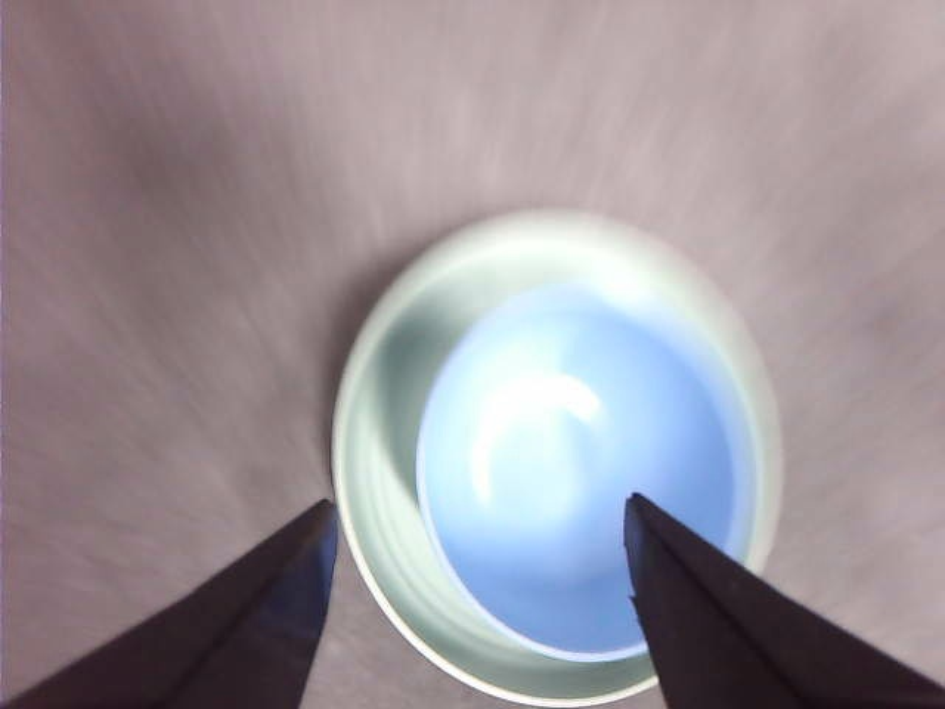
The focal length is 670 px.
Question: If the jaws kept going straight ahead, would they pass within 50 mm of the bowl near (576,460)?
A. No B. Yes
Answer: A

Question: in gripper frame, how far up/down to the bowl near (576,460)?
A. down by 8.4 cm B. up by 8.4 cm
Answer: A

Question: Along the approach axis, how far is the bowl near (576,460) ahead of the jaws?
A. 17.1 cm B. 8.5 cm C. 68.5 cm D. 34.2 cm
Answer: A

